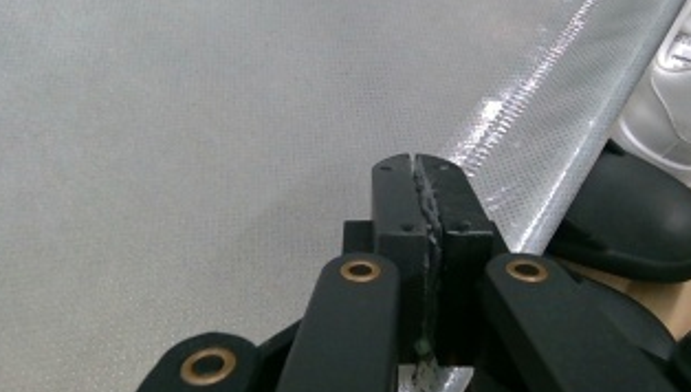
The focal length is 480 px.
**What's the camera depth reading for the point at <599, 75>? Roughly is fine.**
5 inches

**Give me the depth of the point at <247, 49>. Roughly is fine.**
7 inches

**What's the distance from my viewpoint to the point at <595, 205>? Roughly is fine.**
12 inches

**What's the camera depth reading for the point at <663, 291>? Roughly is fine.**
12 inches

